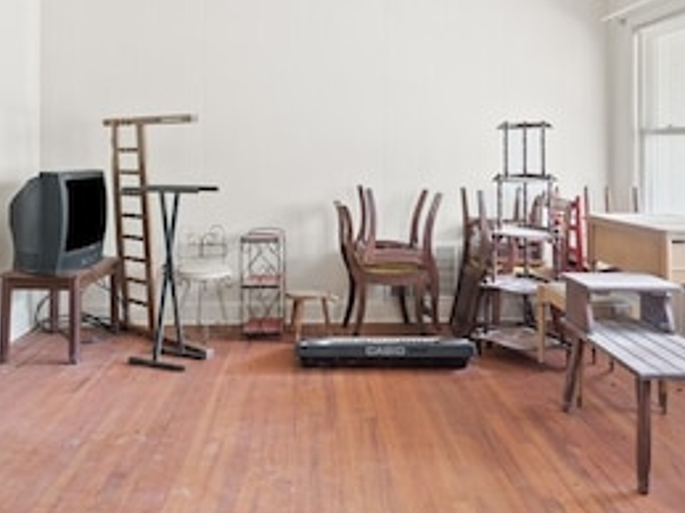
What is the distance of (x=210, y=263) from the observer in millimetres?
4566

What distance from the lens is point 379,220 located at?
15.7ft

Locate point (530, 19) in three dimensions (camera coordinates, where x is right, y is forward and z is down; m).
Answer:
(1.40, 4.57, -1.79)

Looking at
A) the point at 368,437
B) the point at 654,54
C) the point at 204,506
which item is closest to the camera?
the point at 204,506

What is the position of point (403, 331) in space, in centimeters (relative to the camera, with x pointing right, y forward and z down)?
(42, 464, 49)

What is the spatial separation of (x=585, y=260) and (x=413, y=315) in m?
1.31

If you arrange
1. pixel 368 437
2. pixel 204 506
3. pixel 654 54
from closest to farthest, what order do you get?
pixel 204 506 → pixel 368 437 → pixel 654 54

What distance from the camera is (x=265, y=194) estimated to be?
15.5ft

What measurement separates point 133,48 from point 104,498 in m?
3.18

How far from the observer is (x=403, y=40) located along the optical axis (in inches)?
179

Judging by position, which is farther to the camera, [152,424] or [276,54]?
[276,54]

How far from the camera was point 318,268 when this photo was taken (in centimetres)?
482

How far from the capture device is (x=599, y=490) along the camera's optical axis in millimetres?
2523

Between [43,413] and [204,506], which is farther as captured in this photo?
[43,413]

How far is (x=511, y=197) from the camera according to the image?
15.7 feet

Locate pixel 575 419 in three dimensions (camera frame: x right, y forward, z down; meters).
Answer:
(1.09, 3.17, 0.73)

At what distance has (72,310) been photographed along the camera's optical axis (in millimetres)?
3815

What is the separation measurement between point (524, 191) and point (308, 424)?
2.45 meters

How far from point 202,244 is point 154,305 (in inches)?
21.3

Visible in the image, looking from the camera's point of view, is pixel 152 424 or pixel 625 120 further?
pixel 625 120

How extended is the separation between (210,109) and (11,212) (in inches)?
59.7

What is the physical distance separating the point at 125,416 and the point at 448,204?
8.84 ft

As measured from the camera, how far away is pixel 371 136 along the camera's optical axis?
4.67m
